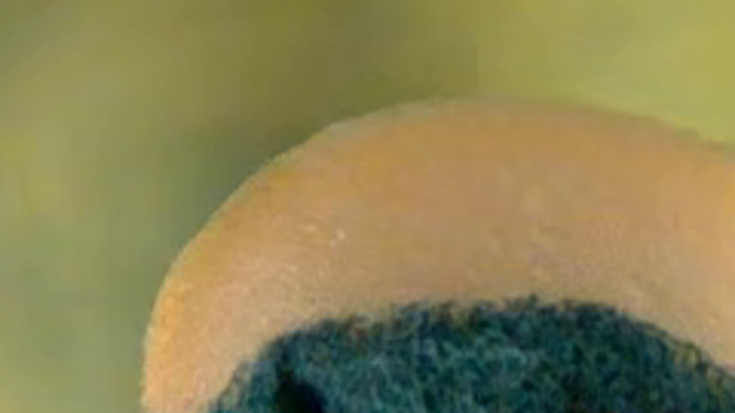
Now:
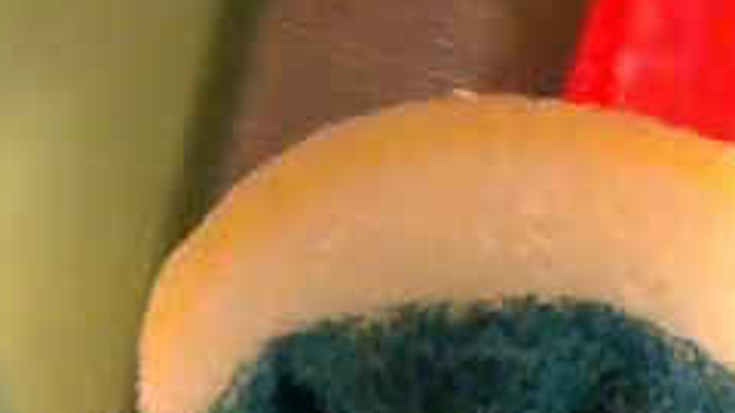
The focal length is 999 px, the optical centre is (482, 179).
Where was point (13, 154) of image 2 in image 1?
hidden
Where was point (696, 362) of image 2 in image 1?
moved
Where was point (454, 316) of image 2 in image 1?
moved
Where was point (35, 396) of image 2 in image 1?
out of view
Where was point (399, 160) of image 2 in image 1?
moved
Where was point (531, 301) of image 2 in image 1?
moved
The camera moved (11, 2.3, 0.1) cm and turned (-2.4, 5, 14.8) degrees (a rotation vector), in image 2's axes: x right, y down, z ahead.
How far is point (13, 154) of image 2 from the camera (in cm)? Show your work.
Same point in image 1: hidden, so can't triangulate
Estimated depth ~ 18.8 cm
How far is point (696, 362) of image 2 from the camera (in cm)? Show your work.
Same point in image 1: it moved, so can't triangulate
Estimated depth ~ 7.1 cm
